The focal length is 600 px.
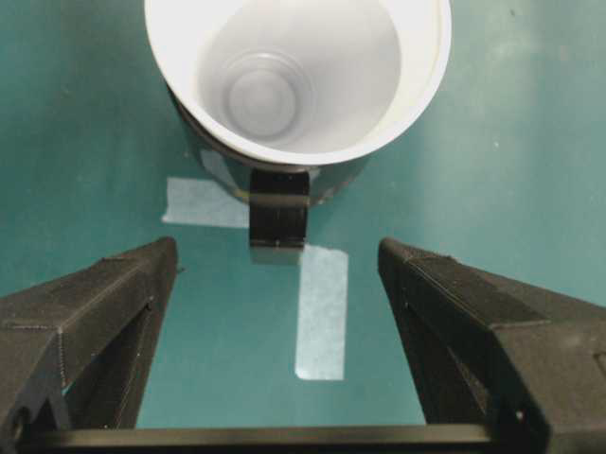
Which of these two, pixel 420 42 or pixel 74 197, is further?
pixel 74 197

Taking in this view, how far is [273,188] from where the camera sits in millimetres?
170

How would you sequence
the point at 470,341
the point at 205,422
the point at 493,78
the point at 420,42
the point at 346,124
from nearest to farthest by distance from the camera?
the point at 470,341 → the point at 420,42 → the point at 346,124 → the point at 205,422 → the point at 493,78

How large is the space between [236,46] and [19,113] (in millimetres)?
90

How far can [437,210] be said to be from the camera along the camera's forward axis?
0.230 meters

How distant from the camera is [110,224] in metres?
0.226

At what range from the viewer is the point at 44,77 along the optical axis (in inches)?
9.33

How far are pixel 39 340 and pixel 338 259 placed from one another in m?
0.154

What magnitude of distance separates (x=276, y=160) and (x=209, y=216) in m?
0.084

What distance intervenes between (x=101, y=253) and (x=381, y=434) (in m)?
0.173

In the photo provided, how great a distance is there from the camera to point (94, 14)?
24.3cm

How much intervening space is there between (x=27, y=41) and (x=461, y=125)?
17.6 cm

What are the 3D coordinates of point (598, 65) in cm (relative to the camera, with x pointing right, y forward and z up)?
(12.5, 24.4, 6.4)

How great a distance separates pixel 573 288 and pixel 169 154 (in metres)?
0.161

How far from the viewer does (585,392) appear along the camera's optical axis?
0.232 feet

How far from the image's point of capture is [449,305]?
10.0cm

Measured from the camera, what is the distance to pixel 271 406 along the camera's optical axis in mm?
215

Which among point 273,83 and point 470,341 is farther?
point 273,83

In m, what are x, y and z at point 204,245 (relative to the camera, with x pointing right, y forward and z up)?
(-0.033, 0.225, -0.008)

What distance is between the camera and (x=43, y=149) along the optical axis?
0.231 metres

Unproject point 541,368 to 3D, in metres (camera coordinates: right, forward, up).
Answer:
(0.031, 0.075, -0.018)

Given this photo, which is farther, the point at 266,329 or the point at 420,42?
the point at 266,329

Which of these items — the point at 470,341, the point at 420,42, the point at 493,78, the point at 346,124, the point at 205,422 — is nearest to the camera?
the point at 470,341
